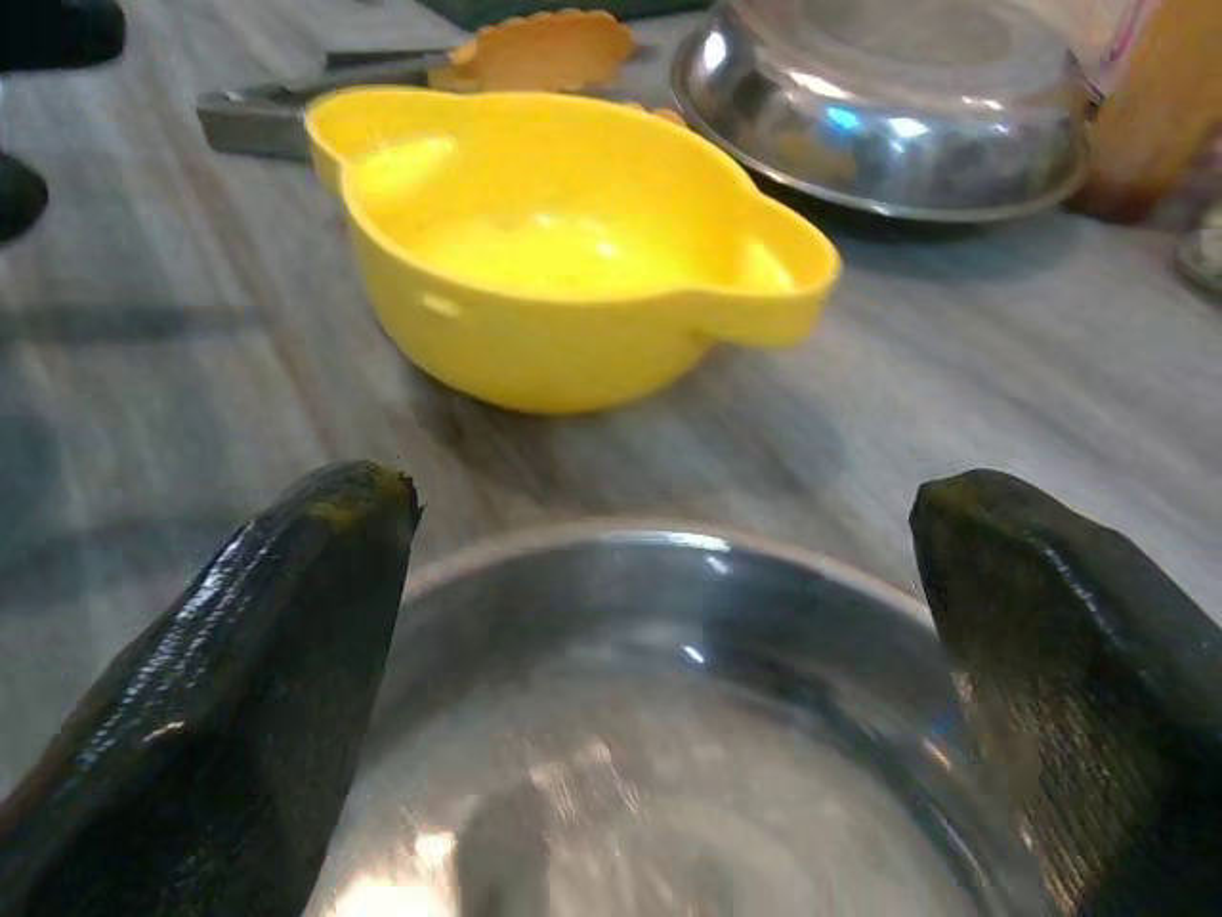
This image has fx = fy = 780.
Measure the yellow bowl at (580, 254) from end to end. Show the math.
Real size ≈ 11.1 cm
Edges: (356, 245), (839, 265)
Size in the image = √((839 - 356)² + (265 - 245)²) = 483 px
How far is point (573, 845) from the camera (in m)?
0.14
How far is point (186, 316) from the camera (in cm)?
23.2
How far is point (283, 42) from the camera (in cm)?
37.9
